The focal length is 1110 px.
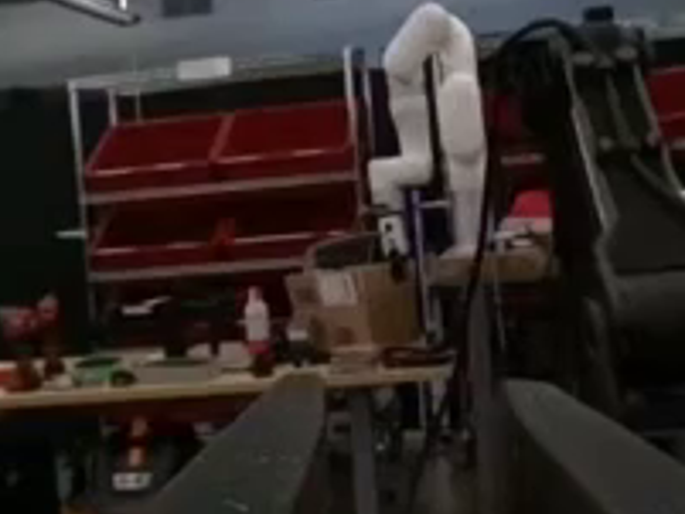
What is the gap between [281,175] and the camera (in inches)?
143.93

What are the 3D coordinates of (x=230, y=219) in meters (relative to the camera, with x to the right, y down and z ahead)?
(-0.378, -0.126, 3.689)

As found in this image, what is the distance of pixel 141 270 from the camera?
3.62 m

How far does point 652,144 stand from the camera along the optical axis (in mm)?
568

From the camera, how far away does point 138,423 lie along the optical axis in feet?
9.48

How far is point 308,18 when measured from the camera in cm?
494.9

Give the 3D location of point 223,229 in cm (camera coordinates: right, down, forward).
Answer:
(-39.9, -9.2, 367.3)

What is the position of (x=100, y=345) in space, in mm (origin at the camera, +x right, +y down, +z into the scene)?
(-749, 273, 3401)

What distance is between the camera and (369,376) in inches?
102.43

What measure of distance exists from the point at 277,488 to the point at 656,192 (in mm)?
496

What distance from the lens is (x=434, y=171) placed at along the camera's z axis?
8.301 feet

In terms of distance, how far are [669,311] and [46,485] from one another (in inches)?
105.69

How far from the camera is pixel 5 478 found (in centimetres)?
280.8

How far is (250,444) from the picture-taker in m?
0.09
